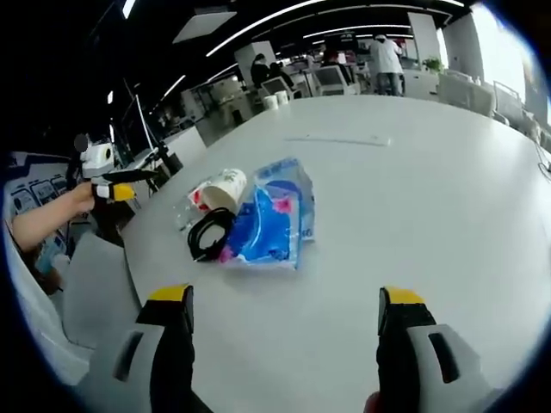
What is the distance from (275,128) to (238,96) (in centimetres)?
397.1

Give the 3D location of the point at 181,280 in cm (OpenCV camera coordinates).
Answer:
(-17.5, 12.0, 25.7)

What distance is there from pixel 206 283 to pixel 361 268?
0.712 feet

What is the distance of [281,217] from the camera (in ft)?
0.86

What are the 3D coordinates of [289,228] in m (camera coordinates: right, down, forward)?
(0.007, 0.025, 0.239)

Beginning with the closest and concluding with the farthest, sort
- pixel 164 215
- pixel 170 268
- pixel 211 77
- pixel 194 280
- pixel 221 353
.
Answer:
pixel 221 353, pixel 194 280, pixel 170 268, pixel 164 215, pixel 211 77

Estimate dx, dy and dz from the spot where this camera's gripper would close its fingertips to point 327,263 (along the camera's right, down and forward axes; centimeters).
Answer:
(4.2, 1.1, 8.5)

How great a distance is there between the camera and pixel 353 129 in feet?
1.50

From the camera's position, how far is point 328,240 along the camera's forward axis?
9.30 inches

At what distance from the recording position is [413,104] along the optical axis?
1.741 feet

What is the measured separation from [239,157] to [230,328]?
0.48 m

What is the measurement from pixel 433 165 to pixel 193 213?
50.7 cm

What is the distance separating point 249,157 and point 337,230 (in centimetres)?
36.5

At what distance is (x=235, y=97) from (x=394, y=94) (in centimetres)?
351.2

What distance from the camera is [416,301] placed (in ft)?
0.23

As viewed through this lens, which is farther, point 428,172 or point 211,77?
point 211,77

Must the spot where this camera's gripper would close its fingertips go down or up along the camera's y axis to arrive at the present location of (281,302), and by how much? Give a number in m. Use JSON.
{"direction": "down", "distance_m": 0.053}

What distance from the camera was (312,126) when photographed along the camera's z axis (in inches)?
21.56

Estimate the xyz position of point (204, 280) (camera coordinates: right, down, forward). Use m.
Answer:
(-0.123, 0.109, 0.246)

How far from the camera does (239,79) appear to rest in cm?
417.4

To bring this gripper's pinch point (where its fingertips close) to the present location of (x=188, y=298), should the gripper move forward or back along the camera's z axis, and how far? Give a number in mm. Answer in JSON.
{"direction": "back", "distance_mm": 42}

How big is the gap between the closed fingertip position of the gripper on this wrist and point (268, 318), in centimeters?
9.4

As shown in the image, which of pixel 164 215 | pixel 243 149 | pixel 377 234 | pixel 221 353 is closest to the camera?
pixel 221 353

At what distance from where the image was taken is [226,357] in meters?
0.15

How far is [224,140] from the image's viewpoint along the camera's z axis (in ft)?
2.46

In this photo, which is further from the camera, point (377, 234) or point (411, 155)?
point (411, 155)

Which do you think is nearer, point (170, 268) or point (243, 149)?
point (170, 268)
